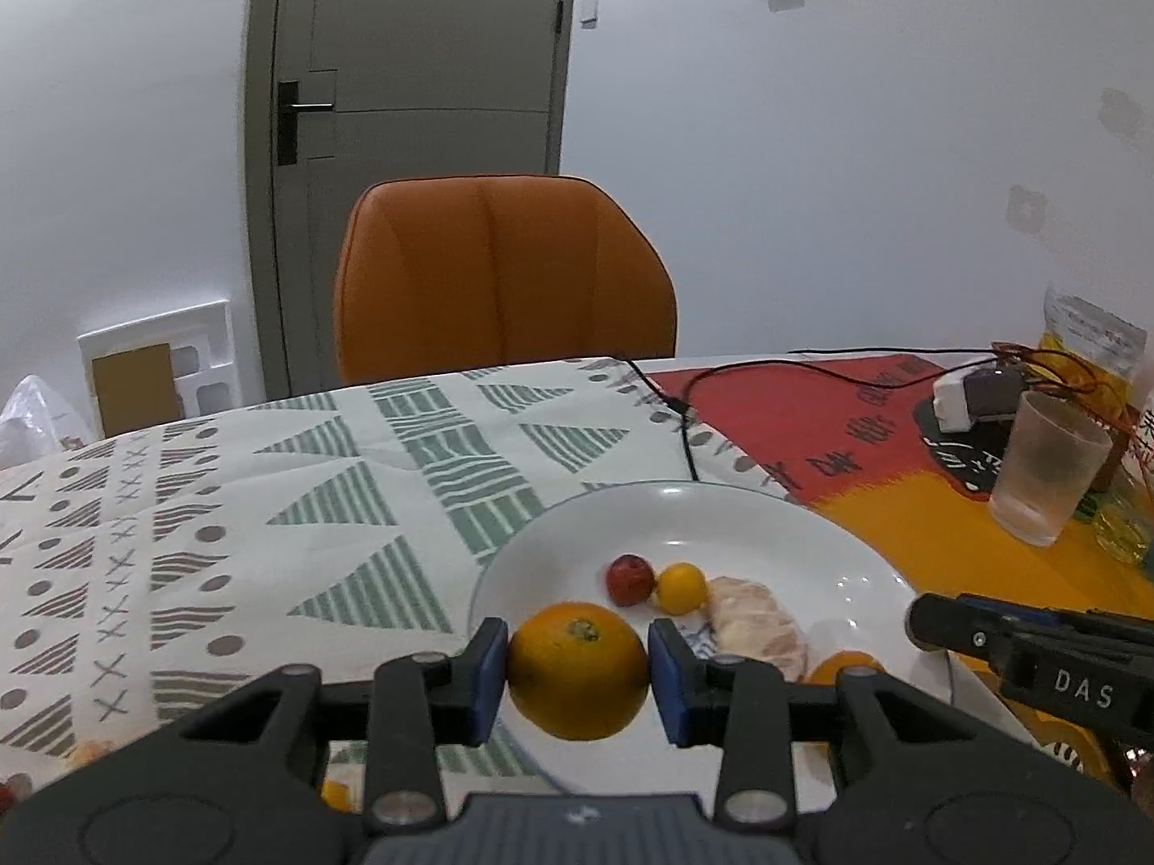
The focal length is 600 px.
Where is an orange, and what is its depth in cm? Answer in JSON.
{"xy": [577, 670], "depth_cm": 12.6}
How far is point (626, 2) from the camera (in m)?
1.108
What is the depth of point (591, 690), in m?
0.125
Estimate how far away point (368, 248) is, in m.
0.613
